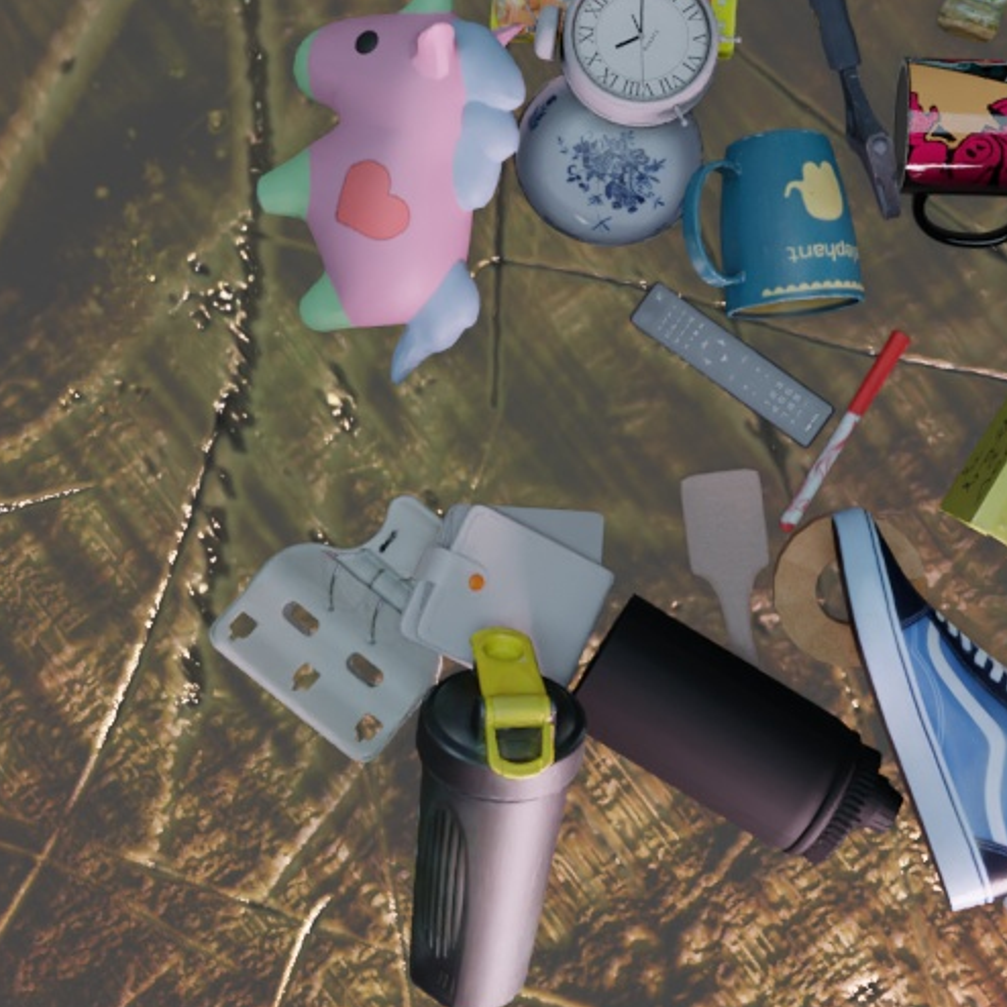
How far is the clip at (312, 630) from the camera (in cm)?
113.5
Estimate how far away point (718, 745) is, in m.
1.07
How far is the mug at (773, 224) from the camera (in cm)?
111.0
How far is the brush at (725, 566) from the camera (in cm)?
115.4
